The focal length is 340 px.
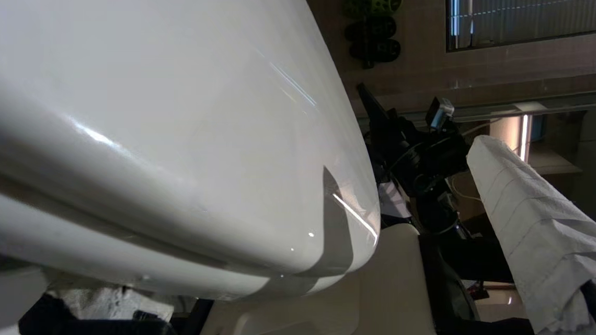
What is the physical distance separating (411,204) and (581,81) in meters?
1.32

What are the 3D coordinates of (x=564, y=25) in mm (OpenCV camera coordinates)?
(1072, -573, 1305)

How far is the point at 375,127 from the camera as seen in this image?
51.5cm

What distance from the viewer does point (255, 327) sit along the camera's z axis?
1.060 ft

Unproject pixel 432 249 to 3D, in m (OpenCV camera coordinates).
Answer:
(0.104, 0.063, 0.254)

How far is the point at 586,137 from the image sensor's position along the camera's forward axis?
7.306ft

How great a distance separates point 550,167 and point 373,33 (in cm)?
178.2

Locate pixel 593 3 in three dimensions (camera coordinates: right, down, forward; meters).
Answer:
(1.151, -0.639, 1.262)

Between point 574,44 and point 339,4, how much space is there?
38.40 inches

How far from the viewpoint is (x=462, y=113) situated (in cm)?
141.8

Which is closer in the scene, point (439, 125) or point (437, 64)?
point (439, 125)

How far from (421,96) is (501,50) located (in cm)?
36.6

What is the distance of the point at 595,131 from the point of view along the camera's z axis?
2163 mm

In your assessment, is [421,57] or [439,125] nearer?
[439,125]

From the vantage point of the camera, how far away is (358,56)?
1529mm

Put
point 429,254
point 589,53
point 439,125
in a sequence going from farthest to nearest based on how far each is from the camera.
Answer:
point 589,53, point 439,125, point 429,254

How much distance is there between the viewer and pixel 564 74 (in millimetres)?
1346

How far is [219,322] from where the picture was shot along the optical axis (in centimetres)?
35.4

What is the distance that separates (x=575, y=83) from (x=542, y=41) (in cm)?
22.6

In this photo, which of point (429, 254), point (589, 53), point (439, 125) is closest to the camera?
point (429, 254)

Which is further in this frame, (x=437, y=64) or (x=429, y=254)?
(x=437, y=64)

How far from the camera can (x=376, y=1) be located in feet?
4.72

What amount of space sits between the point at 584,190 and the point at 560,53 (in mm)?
1459
